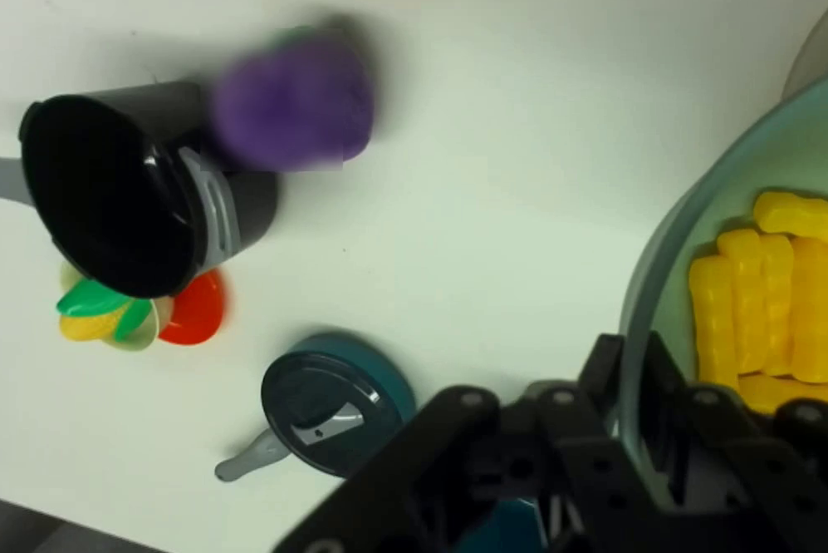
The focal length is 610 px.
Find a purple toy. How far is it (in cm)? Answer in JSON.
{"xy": [291, 96], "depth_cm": 29.9}
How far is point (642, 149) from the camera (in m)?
0.326
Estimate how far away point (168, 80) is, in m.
0.371
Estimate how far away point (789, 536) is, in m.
0.080
